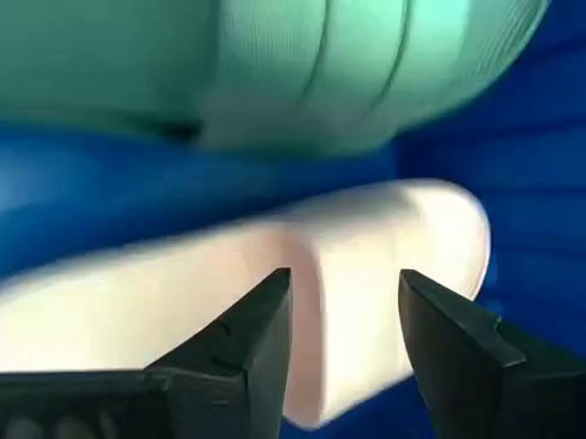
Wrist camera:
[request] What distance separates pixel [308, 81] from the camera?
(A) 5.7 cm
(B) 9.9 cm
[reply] (B) 9.9 cm
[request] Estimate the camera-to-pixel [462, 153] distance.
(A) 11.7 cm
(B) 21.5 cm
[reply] (B) 21.5 cm
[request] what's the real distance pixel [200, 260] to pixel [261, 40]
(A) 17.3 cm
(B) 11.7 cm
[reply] (B) 11.7 cm
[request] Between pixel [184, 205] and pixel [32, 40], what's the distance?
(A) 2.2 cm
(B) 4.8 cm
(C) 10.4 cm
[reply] (C) 10.4 cm
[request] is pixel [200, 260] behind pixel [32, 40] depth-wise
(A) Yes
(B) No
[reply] (A) Yes
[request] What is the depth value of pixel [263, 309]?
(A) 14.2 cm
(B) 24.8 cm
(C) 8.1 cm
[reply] (C) 8.1 cm
